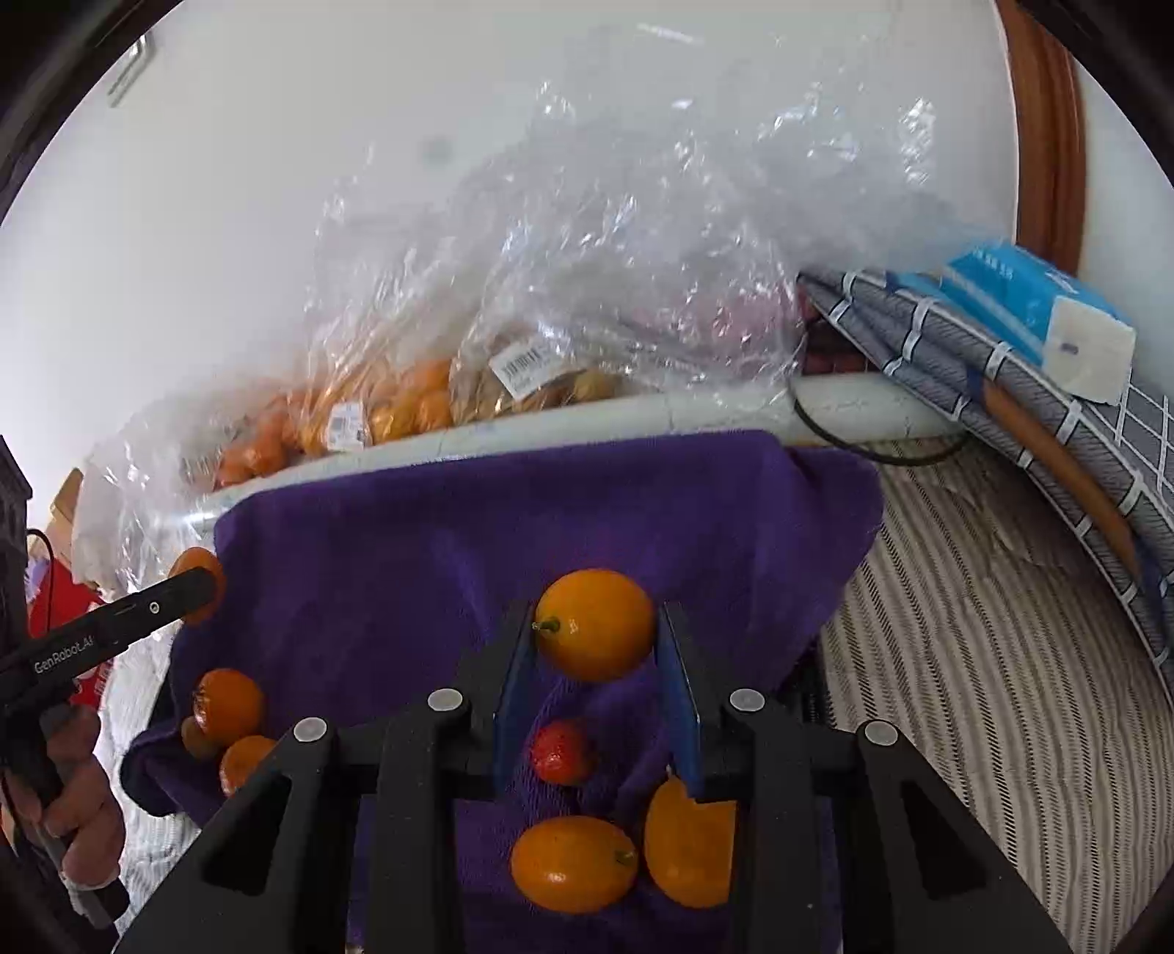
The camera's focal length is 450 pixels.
### Width of the smooth yellow-orange fruit please. In mm, please. Digits only.
30

### distance from the smooth yellow-orange fruit seen at (595, 624) to the strawberry seen at (562, 753) (mm)? Digits only.
48

